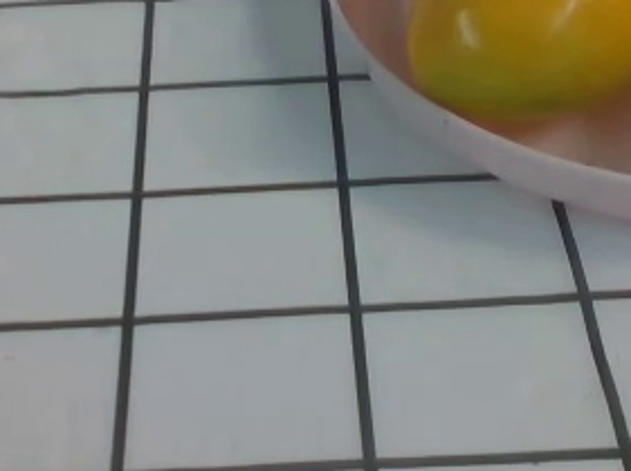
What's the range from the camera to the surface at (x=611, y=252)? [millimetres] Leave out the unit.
302
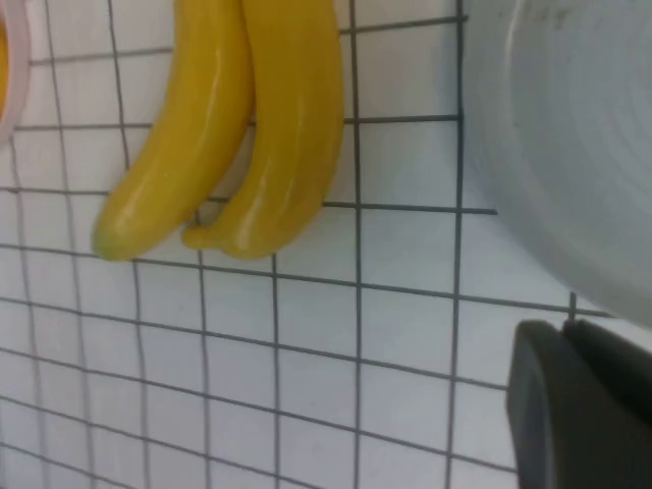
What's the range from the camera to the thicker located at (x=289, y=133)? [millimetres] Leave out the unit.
253
